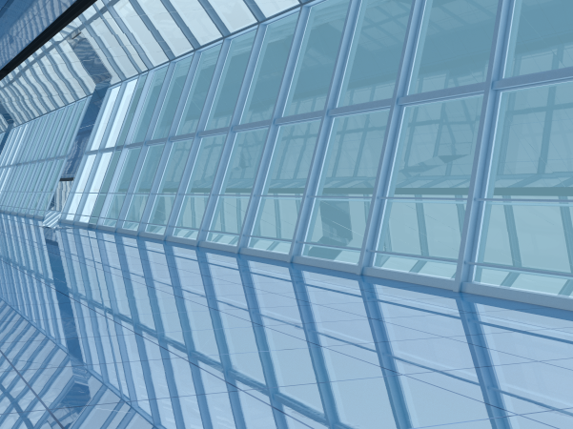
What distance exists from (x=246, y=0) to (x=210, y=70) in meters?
25.5

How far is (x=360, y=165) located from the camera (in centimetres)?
4009

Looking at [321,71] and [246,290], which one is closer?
[246,290]

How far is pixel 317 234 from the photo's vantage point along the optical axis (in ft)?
124

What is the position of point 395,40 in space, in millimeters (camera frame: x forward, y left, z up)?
(43292, -5904, 8918)

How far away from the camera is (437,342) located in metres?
6.35

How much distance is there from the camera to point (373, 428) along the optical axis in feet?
13.6

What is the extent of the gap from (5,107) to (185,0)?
19.3 metres

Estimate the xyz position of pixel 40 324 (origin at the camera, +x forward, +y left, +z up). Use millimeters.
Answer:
(6932, 1920, -806)

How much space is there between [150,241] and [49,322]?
433 inches

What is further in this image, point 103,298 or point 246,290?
point 246,290

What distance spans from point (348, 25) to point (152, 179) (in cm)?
2495

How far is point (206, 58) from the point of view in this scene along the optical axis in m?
39.3

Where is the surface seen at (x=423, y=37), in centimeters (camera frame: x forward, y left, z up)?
(4464, -768, 935)

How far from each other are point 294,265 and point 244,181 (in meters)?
23.3

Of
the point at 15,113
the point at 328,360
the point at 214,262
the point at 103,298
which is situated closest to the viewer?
the point at 328,360

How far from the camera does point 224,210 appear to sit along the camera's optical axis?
35.1 meters

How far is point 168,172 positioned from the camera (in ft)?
121

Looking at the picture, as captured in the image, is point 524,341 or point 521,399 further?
point 524,341

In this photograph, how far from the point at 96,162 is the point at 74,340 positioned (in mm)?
18575

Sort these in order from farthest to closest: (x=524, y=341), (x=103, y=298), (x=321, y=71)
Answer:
1. (x=321, y=71)
2. (x=103, y=298)
3. (x=524, y=341)

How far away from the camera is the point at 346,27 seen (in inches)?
529

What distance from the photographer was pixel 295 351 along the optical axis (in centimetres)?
596
